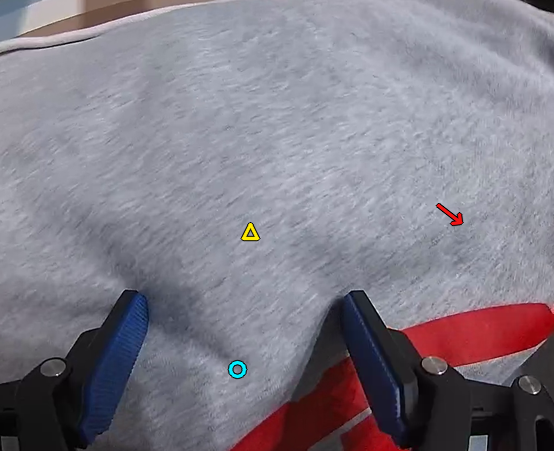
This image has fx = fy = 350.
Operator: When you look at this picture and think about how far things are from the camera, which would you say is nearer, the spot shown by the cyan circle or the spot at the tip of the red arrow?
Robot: It's the spot shown by the cyan circle.
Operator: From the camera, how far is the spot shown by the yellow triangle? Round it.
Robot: The camera is 13 cm from the spot shown by the yellow triangle.
